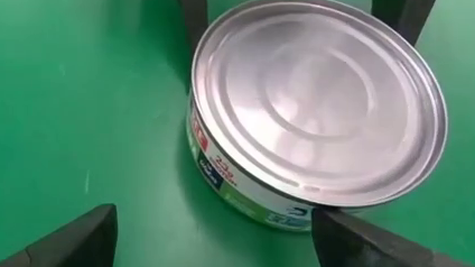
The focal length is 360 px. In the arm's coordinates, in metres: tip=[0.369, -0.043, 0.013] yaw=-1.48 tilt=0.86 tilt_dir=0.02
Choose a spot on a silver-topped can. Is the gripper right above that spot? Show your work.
Silver-topped can: pixel (317, 114)
Where the gripper would land: (213, 240)
Gap right in the image ≈ 0.030 m
Gap up in the image ≈ 0.030 m
Image right, in the arm's axes = (cos(yaw), sin(yaw)) = (cos(-1.48), sin(-1.48)) = (0.091, -0.996)
Image up, in the arm's axes = (-sin(yaw), cos(yaw)) = (0.996, 0.091)
Move = gap right · image right + gap up · image up = 0.030 · (0.091, -0.996) + 0.030 · (0.996, 0.091) = (0.033, -0.027) m
New position = tip + move = (0.369, -0.043) + (0.033, -0.027) = (0.402, -0.070) m
Length of the move = √(0.033² + (-0.027)²) = 0.043 m
Lined up (within 0.02 m)? 0.043 ≥ 0.02, so no
